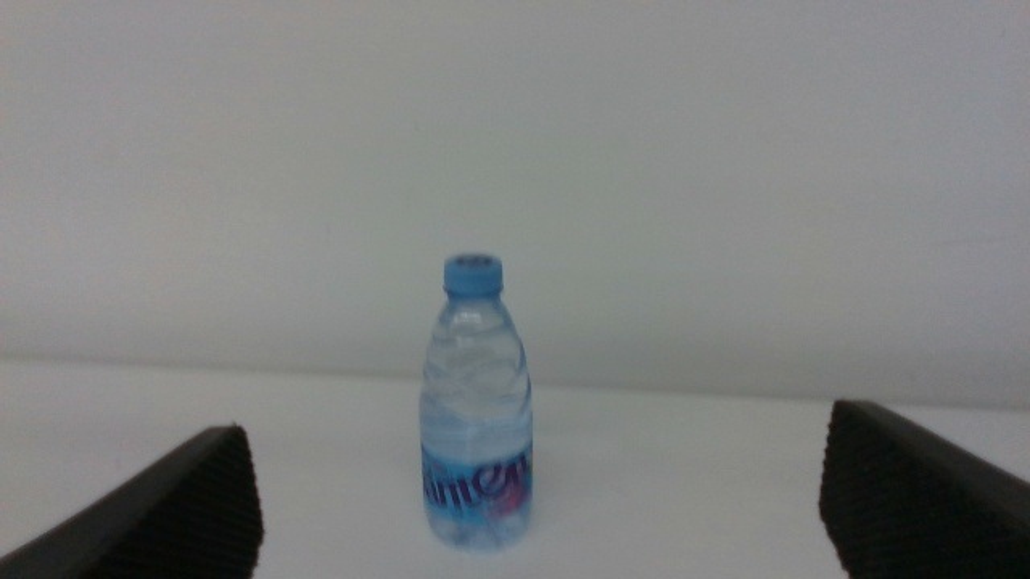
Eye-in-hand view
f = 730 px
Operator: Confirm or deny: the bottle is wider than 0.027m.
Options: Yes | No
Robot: Yes
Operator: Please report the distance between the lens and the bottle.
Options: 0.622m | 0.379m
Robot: 0.379m
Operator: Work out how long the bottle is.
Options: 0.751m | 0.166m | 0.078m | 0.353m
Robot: 0.166m
